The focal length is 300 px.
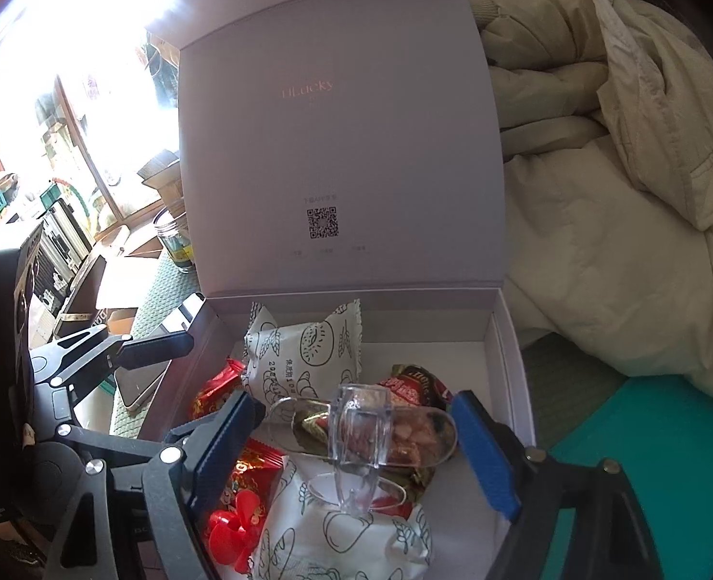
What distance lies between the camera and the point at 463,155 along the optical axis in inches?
5.96

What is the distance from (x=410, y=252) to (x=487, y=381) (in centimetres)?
10.2

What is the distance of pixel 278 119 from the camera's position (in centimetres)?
16.4

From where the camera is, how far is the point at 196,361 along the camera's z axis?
0.200m

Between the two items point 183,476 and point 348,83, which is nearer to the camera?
point 183,476

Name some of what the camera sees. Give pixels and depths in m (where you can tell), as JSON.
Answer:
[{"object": "white bread packet", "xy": [307, 351], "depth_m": 0.169}, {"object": "teal mat", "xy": [644, 438]}, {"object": "brown-gold wrapper", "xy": [413, 385], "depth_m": 0.138}, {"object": "cream jacket", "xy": [619, 173]}, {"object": "open lilac box", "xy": [509, 356], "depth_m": 0.148}]

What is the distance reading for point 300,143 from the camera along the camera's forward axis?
0.548 feet

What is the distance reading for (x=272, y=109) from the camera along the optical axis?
0.163 metres

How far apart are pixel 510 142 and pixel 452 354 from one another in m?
0.165

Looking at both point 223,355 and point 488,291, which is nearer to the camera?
point 488,291

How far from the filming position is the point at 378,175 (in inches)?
6.51

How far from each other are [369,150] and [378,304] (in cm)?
9.8

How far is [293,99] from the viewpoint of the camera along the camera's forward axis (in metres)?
0.159

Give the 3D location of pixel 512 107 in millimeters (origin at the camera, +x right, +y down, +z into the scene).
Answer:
(107, -129, 155)

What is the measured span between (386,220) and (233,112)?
13.3cm

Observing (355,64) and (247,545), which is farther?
(355,64)

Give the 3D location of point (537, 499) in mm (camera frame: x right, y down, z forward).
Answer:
(41, 45, 44)

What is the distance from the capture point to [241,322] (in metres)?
0.230
